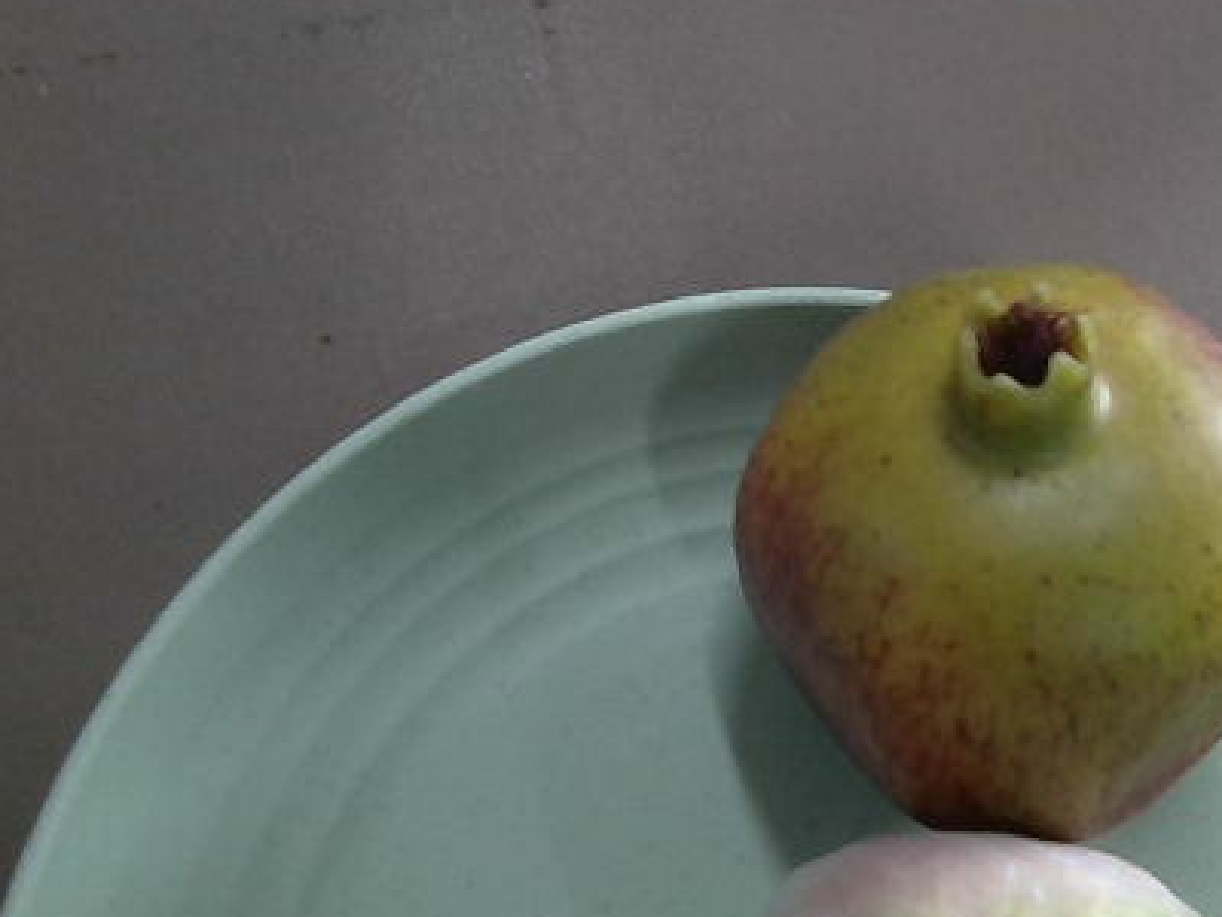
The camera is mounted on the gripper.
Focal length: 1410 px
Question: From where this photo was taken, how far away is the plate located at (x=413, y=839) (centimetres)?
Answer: 21.0 cm

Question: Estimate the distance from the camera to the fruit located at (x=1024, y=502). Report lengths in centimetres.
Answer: 16.5 cm

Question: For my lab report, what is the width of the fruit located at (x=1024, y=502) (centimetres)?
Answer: 7.1 cm

